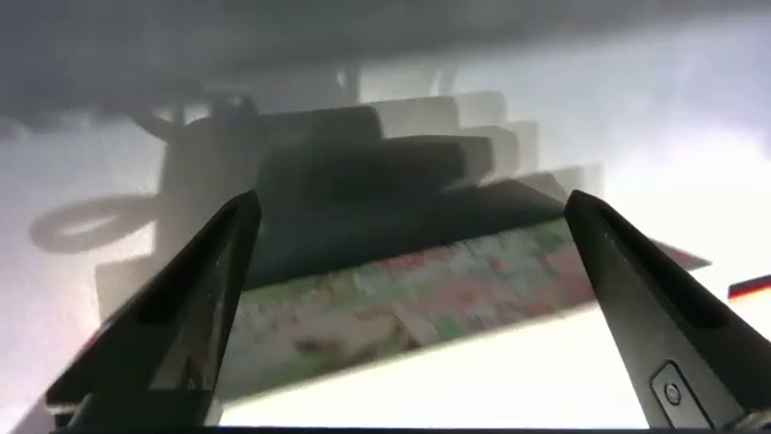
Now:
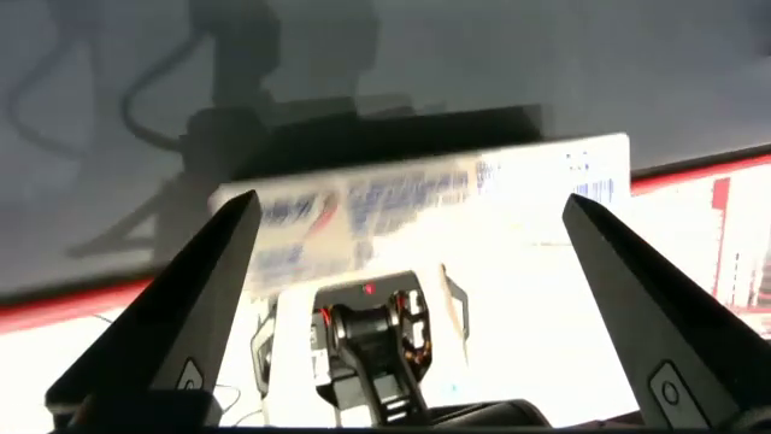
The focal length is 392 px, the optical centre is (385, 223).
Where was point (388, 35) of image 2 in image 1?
[343, 100]
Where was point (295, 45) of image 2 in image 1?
[193, 130]
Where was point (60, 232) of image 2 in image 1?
out of view
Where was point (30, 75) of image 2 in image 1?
out of view
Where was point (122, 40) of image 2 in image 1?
out of view
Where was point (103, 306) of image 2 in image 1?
out of view
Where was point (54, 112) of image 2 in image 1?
out of view
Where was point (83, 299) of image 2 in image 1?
out of view
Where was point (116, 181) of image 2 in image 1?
out of view
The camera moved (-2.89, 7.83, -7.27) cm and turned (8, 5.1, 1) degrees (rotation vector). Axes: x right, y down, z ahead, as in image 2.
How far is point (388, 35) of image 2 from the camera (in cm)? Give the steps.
In image 1: (343, 100)
Lens distortion: small
With the camera's turn undone = (343, 100) rotated by (-8, -5.1, -1) degrees = (308, 158)
Disparity in y = 158 - 35 = 123 px
Pixels from centre = 158 - 223 = -65 px
Depth = (focal length · move down - pixels from centre · move ahead) / disparity = (392 · 7.83 - (-65) · (-7.27)) / 123 = (3069.36 - 472.55) / 123 = 2596.81 / 123 = 21.1 cm
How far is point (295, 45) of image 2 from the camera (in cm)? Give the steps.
In image 1: (193, 130)
Lens distortion: small
With the camera's turn undone = (193, 130) rotated by (-8, -5.1, -1) degrees = (152, 187)
Disparity in x = 152 - 295 = -143 px
Pixels from centre = 152 - 385 = -233 px
Depth = (focal length · move right - pixels from centre · move ahead) / disparity = (392 · (-2.89) - (-233) · (-7.27)) / (-143) = (-1132.88 - 1693.91) / (-143) = -2826.79 / (-143) = 19.8 cm
